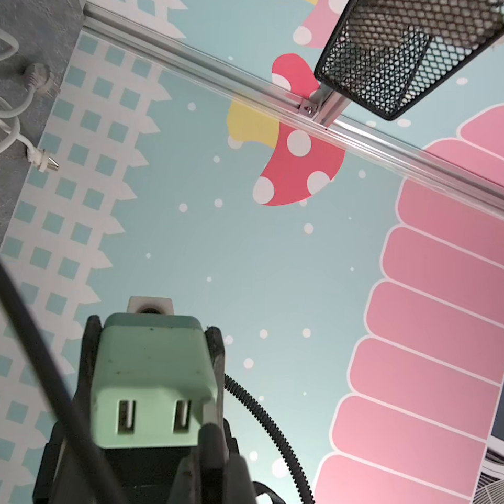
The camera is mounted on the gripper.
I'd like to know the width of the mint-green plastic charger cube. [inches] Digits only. 1.6
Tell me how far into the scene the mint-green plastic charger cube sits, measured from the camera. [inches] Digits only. 4.9
